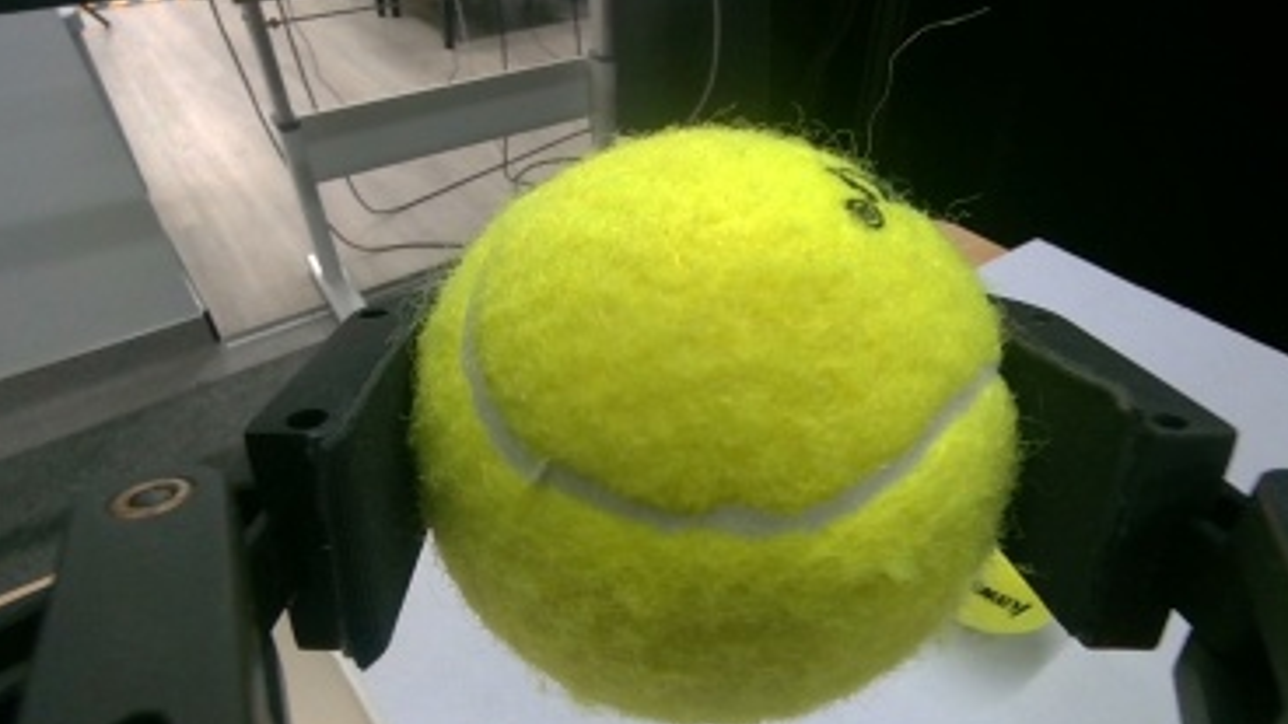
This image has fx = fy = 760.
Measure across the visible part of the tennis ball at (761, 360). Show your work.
Physical size ≈ 6.8 cm
Edge pixels: (537, 665), (886, 192)
Apparent size = sqrt((886 - 537)^2 + (665 - 192)^2) = 588 px
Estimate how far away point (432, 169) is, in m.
2.366
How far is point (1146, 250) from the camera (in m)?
1.167
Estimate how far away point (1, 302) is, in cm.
140.6
